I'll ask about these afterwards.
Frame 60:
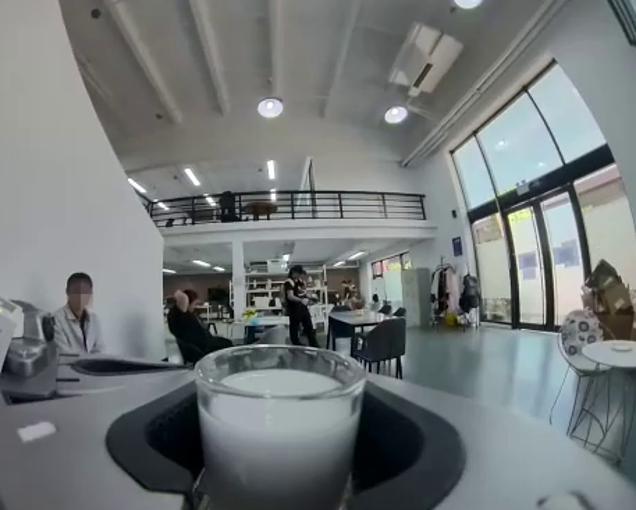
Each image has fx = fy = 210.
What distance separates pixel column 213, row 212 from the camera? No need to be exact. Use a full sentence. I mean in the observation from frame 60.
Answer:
Pixel column 213, row 212 lies at roughly 4.5 m from the camera.
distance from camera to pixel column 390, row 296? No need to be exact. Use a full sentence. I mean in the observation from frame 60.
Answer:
The depth of pixel column 390, row 296 is 6.2 m.
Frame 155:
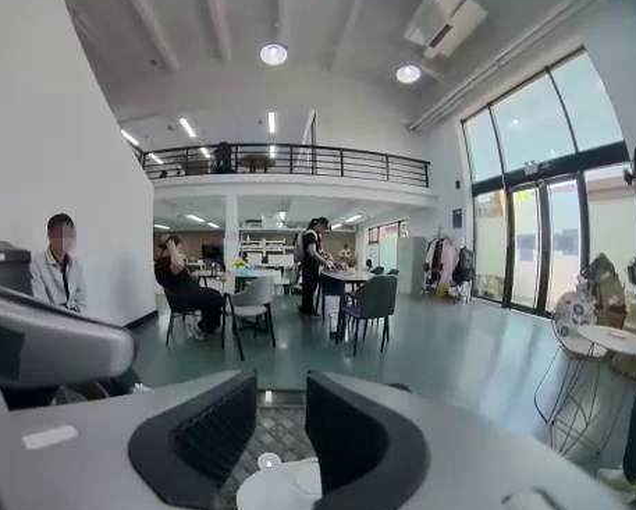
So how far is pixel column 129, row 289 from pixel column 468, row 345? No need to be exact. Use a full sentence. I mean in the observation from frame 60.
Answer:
Between pixel column 129, row 289 and pixel column 468, row 345, the distance is 4.7 m.
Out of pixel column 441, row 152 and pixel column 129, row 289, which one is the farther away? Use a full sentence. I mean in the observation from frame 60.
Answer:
Between pixel column 441, row 152 and pixel column 129, row 289, the object deeper in the scene is pixel column 441, row 152.
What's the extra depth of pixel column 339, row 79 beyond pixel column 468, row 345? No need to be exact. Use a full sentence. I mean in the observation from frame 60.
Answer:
Along the optical axis, pixel column 339, row 79 is offset behind pixel column 468, row 345 by 0.9 m.
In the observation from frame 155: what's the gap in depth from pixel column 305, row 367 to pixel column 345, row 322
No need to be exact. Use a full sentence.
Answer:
Along the optical axis, pixel column 345, row 322 is offset behind pixel column 305, row 367 by 0.5 m.
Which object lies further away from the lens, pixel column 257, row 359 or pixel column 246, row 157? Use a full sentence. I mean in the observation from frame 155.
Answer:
For pixel column 257, row 359 versus pixel column 246, row 157, the deeper object is pixel column 246, row 157.
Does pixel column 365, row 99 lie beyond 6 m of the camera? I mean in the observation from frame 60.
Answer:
no
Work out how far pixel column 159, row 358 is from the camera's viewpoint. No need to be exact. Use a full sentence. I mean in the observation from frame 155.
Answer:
The depth at pixel column 159, row 358 is 1.4 m.
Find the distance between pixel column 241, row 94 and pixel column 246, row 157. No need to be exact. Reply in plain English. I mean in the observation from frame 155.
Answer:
Straight-line distance, pixel column 241, row 94 to pixel column 246, row 157: 1.6 m.
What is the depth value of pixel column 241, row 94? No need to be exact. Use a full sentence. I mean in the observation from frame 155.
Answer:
In camera coordinates, pixel column 241, row 94 has a depth of 4.0 m.
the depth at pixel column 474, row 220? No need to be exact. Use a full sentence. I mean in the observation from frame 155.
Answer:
In camera coordinates, pixel column 474, row 220 has a depth of 4.1 m.
